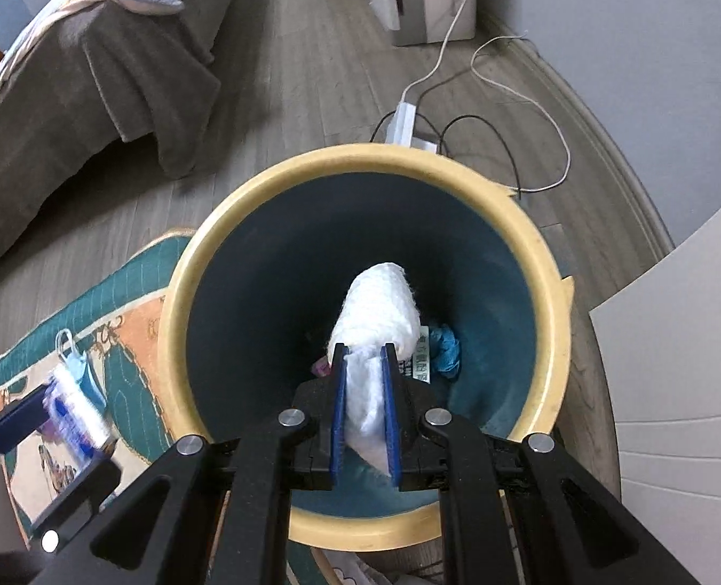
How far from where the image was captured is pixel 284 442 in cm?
7.1

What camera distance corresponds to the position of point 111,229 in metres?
0.622

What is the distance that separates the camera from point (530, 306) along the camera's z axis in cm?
17.8

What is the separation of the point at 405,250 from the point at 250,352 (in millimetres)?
167

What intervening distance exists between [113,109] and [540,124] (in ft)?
2.749

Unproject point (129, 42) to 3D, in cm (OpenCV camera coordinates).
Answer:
(-43.1, -45.1, 35.4)

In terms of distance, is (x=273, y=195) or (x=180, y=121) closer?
(x=273, y=195)

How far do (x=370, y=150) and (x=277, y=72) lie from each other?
0.726 meters

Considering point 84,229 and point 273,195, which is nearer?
point 273,195

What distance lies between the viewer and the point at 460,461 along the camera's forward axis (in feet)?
0.208

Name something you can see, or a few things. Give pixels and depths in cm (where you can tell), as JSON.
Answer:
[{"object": "crumpled white tissue", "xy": [377, 314], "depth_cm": 13.9}, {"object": "sachet", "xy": [78, 402]}, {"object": "grey blanket", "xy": [102, 72]}]

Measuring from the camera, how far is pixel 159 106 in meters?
0.485

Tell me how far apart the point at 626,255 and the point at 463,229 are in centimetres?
40.6

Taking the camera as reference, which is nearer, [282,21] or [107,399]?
[107,399]

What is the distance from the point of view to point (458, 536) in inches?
1.78

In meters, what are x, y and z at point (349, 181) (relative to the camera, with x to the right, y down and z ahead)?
(-0.008, -0.081, 0.232)

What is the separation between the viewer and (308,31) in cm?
78.1

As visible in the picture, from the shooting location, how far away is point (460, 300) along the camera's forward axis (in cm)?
31.5
